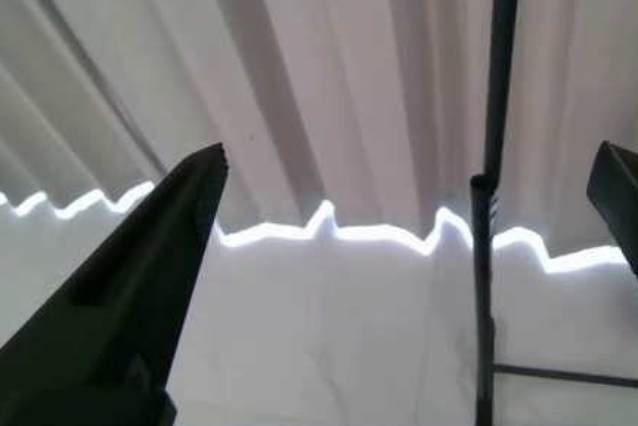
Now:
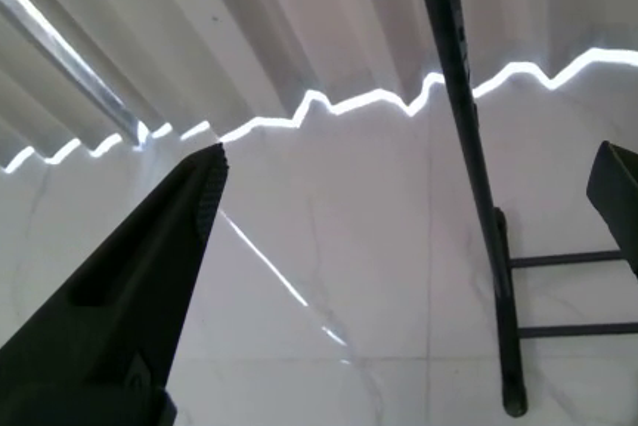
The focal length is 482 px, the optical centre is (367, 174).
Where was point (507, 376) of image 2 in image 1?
out of view
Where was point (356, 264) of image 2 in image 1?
[349, 371]
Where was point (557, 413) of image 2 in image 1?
out of view
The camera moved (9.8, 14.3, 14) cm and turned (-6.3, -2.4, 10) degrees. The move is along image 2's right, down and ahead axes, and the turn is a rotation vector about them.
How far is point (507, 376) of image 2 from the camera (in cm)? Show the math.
In image 1: out of view, so can't triangulate
Estimated depth ≈ 81.4 cm
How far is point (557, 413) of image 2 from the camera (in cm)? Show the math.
In image 1: out of view, so can't triangulate
Estimated depth ≈ 78.3 cm
